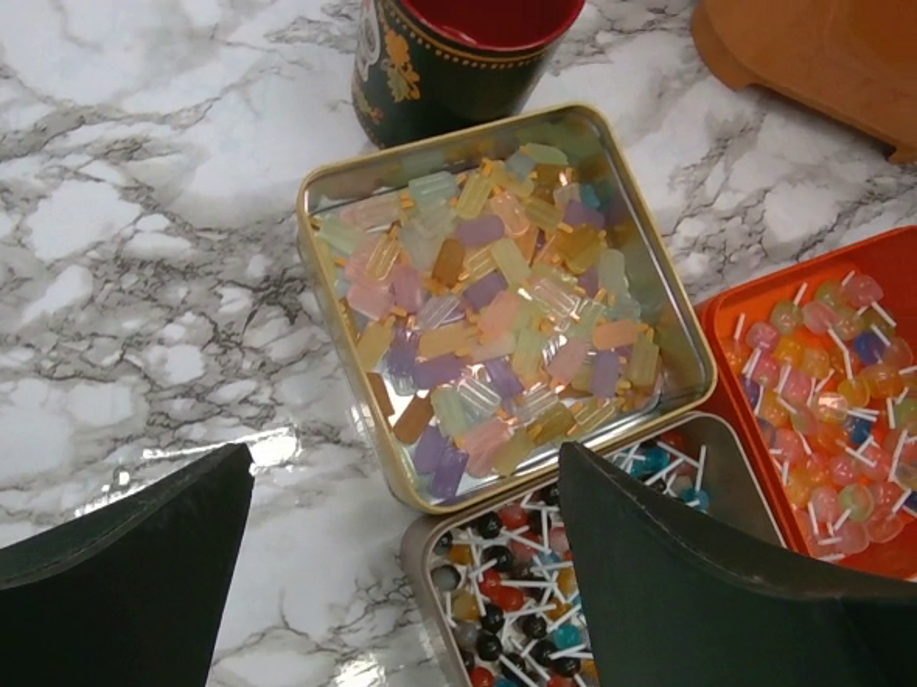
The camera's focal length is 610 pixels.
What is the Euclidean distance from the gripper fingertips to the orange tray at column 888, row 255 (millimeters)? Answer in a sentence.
The orange tray at column 888, row 255 is located 418 millimeters from the end effector's fingertips.
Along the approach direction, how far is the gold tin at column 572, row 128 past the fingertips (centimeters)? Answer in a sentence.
The along-axis distance from the fingertips to the gold tin at column 572, row 128 works out to 26.1 centimeters.
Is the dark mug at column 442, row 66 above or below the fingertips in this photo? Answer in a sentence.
In the photo, the dark mug at column 442, row 66 is above the fingertips.
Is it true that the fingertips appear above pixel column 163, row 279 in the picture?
No.
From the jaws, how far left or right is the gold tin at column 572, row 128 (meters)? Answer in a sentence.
Lining my fingers up with the gold tin at column 572, row 128 takes a sideways move of 0.094 meters right.
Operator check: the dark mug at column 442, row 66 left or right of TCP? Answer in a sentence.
To line up with the dark mug at column 442, row 66, the gripper must shift right.
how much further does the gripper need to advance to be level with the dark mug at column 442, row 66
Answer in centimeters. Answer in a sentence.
Ignoring sideways offset, the dark mug at column 442, row 66 is ahead of the fingertips along the gripper's axis by 21.2 centimeters.
